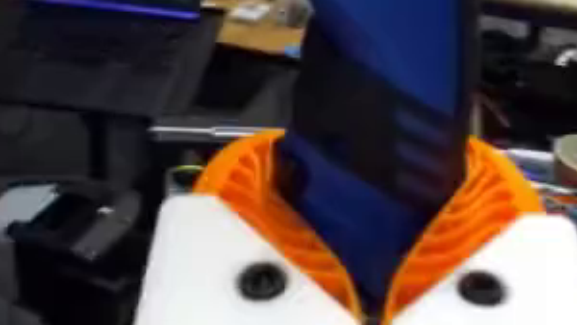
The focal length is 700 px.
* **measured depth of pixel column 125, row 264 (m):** 0.451
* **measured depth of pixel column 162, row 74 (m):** 1.081
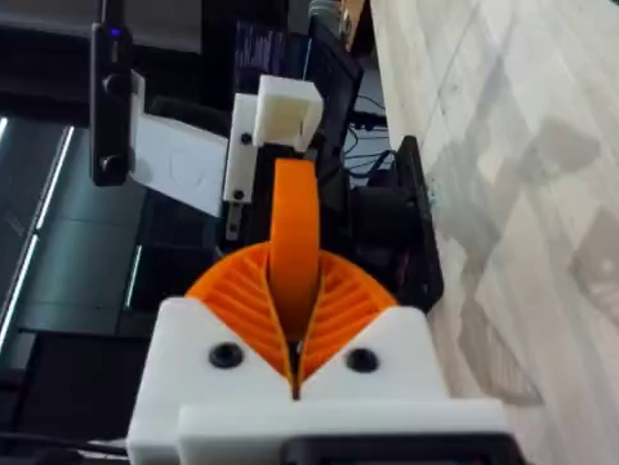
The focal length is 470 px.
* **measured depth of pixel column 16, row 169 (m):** 3.078
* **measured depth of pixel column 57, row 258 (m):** 3.011
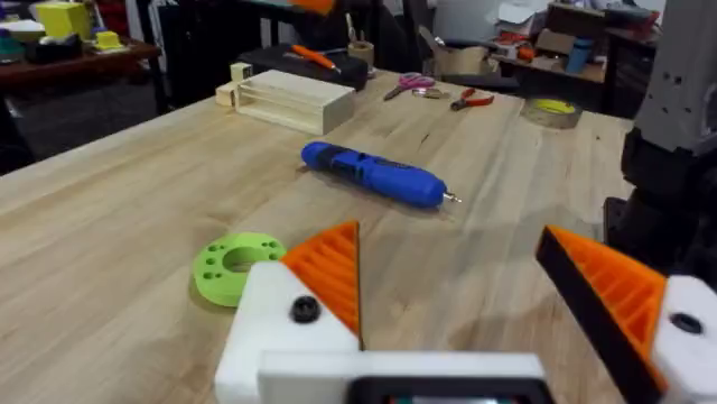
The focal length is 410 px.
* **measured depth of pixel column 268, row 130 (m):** 0.682
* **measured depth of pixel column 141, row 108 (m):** 2.984
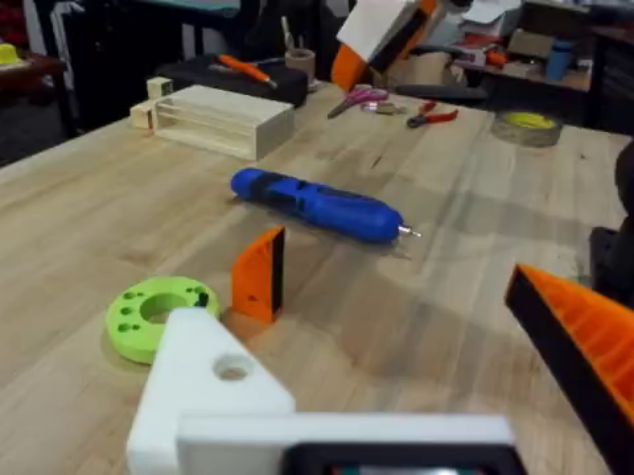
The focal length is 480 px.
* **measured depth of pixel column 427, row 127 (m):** 0.831
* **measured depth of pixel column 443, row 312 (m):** 0.435
